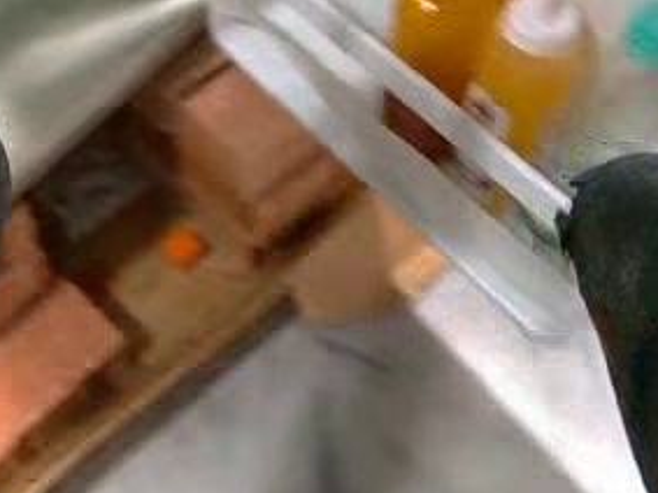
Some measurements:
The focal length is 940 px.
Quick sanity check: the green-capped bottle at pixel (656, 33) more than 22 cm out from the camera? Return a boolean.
True
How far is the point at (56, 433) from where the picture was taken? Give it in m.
Approx. 0.799 m.
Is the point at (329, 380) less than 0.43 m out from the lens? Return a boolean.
False
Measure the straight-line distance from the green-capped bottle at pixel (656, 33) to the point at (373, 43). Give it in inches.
Approx. 6.8 in.
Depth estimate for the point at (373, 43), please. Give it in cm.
Approx. 54.5 cm.
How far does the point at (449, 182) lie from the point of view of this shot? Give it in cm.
Approx. 57.5 cm.
